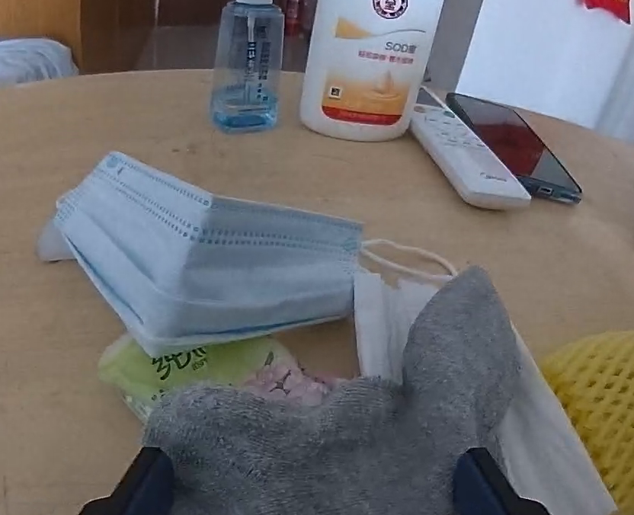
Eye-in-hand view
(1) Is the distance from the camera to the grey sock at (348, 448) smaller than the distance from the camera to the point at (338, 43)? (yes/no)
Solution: Yes.
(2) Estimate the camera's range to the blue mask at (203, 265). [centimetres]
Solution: Around 13.0 cm.
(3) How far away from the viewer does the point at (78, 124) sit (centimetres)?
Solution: 29.5 cm.
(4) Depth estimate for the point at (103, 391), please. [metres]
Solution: The camera is 0.145 m from the point at (103, 391).
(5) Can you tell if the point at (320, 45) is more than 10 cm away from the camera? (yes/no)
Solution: Yes.
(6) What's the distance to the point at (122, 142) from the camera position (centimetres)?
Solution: 27.8 cm or so.
